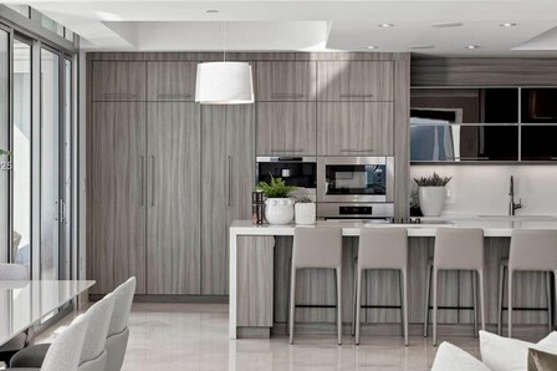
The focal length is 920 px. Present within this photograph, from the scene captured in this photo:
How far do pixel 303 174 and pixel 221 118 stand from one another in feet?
3.29

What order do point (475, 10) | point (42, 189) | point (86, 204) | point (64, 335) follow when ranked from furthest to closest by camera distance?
point (86, 204)
point (42, 189)
point (475, 10)
point (64, 335)

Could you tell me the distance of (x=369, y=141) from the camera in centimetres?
920

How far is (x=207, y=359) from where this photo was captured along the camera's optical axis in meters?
6.68

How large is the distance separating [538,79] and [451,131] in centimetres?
102

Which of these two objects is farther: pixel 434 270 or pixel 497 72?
pixel 497 72

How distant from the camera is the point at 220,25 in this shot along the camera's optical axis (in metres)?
9.12

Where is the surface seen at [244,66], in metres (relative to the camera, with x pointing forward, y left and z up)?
(7.16, 0.27, 0.93)

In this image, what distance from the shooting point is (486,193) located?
9.75m

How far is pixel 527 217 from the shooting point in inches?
379

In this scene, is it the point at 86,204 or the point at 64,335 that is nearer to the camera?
the point at 64,335

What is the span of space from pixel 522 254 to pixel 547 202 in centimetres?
272

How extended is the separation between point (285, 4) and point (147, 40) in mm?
3263

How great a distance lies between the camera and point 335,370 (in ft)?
20.8

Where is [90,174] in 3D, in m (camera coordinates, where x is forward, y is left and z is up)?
(9.28, 1.92, 0.11)

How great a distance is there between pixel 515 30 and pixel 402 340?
8.81 ft

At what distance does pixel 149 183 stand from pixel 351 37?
265cm

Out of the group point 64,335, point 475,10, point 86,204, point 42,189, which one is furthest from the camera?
point 86,204

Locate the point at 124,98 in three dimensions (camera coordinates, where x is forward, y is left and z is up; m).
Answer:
(9.27, 1.56, 0.88)

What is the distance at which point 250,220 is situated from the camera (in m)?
8.36

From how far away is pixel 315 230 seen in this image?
7.18m

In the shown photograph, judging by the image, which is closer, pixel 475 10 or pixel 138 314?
pixel 475 10

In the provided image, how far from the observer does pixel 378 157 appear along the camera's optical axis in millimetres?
9202
